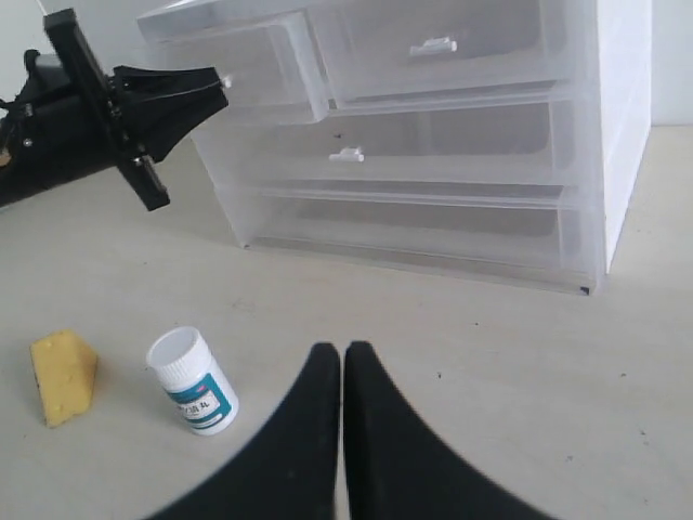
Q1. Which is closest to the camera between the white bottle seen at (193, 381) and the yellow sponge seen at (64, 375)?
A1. The white bottle.

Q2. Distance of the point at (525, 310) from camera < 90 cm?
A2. Yes.

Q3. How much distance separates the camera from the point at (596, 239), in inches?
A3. 14.2 in.

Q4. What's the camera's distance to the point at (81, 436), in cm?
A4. 40.7 cm.

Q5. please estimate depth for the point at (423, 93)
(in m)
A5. 0.364 m.

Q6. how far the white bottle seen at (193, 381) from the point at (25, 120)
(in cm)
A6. 19.0 cm.

